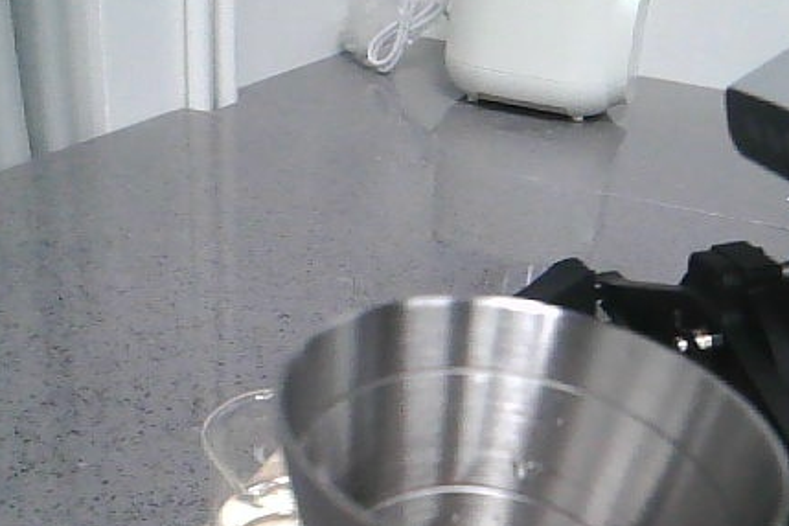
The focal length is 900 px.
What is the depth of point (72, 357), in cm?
43.1
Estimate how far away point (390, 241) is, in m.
0.614
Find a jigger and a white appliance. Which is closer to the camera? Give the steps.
Jigger: at (534, 493), depth ≈ 10.7 cm
White appliance: at (547, 19), depth ≈ 92.7 cm
Compare the depths: 10.7 < 92.7
Closer to the camera: jigger
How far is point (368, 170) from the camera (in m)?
0.744
